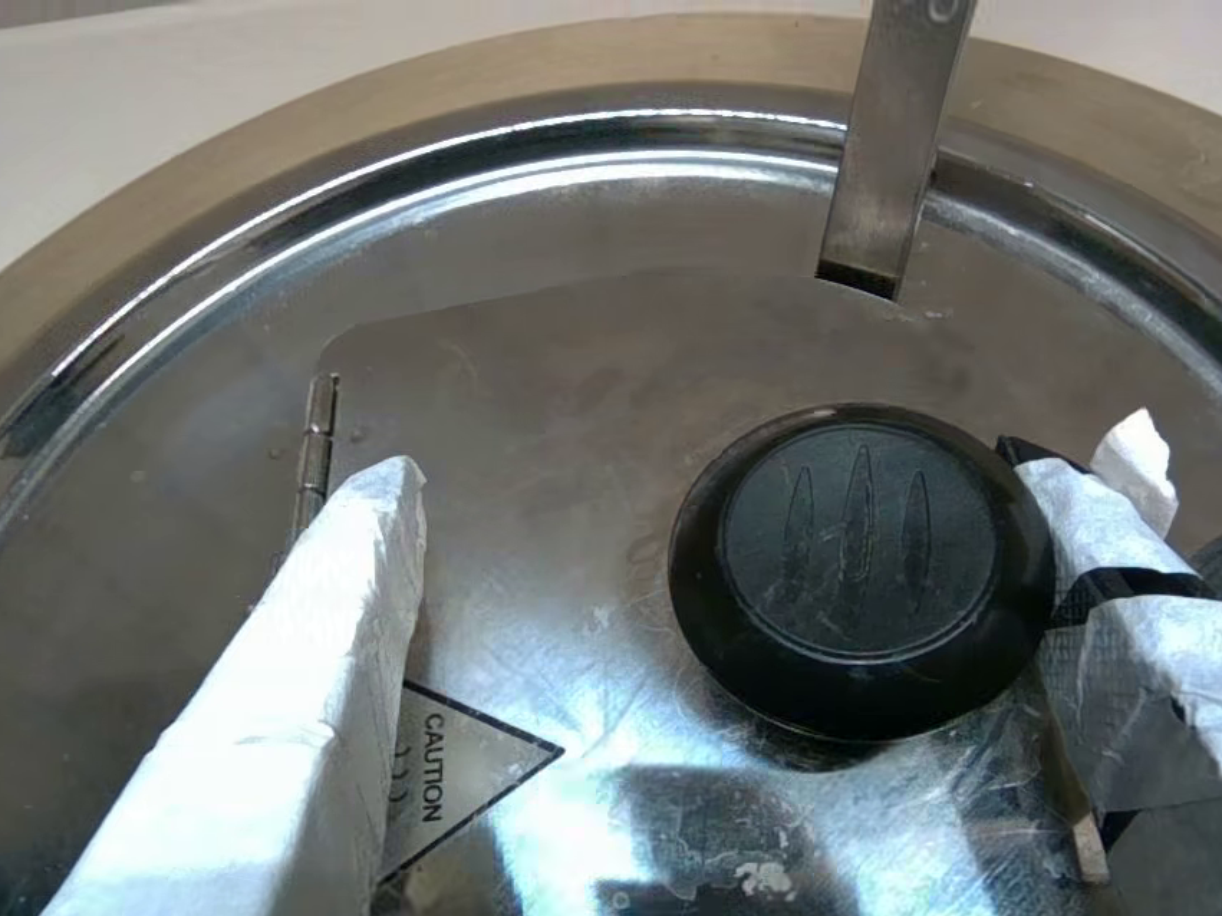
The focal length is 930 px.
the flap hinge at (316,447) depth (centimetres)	14.8
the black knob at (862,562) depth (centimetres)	9.5
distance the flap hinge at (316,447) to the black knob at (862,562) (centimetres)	9.2
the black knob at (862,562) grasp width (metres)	0.040
